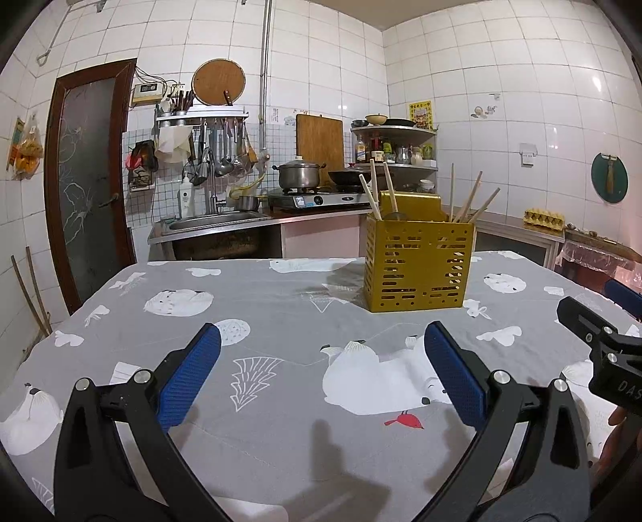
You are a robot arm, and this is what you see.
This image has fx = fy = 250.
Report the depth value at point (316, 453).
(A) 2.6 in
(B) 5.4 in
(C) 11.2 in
B
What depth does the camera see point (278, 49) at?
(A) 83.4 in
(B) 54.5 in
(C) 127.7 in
B
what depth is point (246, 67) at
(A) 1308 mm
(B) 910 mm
A
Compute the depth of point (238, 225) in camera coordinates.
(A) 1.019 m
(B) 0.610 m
A
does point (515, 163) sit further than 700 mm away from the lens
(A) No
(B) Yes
B
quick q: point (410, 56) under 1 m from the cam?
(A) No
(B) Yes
A
